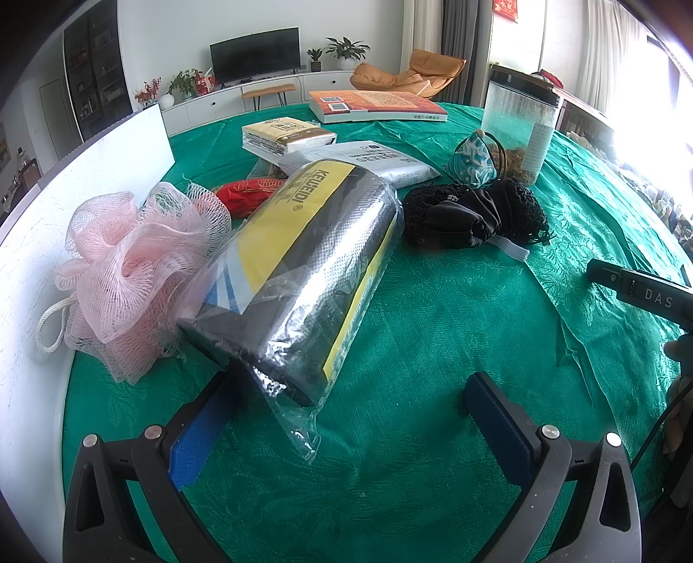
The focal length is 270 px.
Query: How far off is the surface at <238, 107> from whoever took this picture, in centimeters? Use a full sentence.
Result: The surface at <238, 107> lies at roughly 191.1 cm from the camera.
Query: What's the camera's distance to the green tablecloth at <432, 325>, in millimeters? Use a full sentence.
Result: The green tablecloth at <432, 325> appears at a camera distance of 129 mm.
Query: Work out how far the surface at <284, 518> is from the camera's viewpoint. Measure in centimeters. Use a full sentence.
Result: In camera coordinates, the surface at <284, 518> has a depth of 7.5 cm.
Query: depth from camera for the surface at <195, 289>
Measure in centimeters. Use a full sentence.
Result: The camera sees the surface at <195, 289> at a depth of 7.3 cm.
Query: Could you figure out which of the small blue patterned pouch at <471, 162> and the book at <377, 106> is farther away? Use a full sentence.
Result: Of the small blue patterned pouch at <471, 162> and the book at <377, 106>, the one sitting further away is the book.
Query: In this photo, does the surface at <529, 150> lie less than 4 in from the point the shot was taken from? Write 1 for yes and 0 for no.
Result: 0
